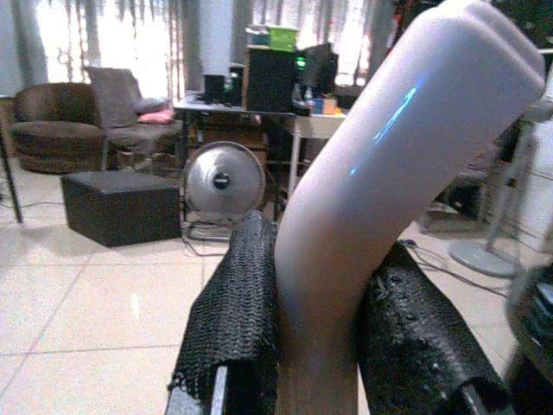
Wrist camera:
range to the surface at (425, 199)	7 centimetres
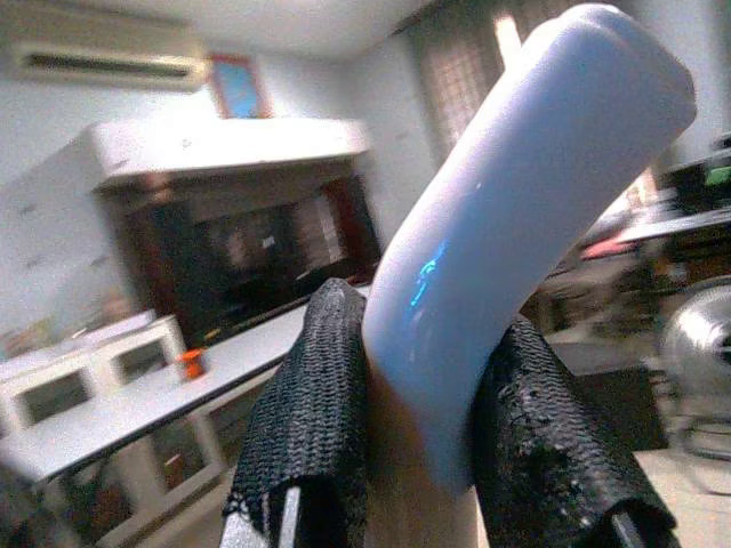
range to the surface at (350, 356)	7 centimetres
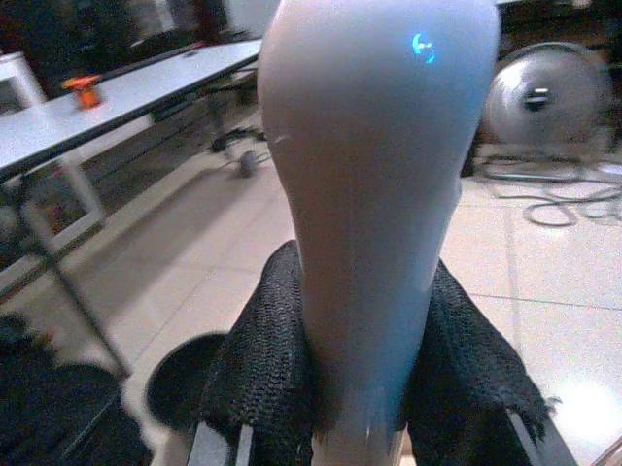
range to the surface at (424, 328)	7 centimetres
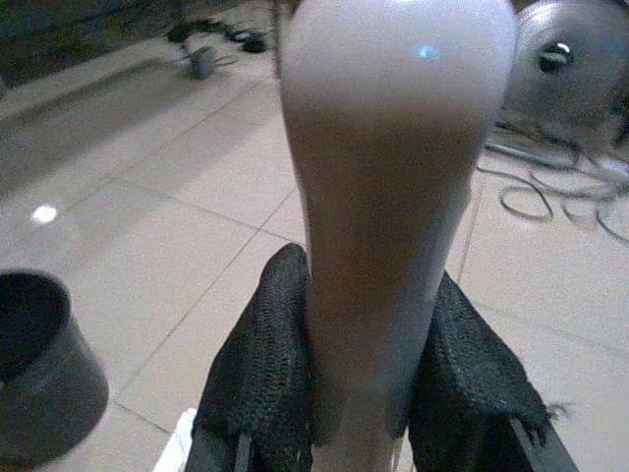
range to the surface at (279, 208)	108 centimetres
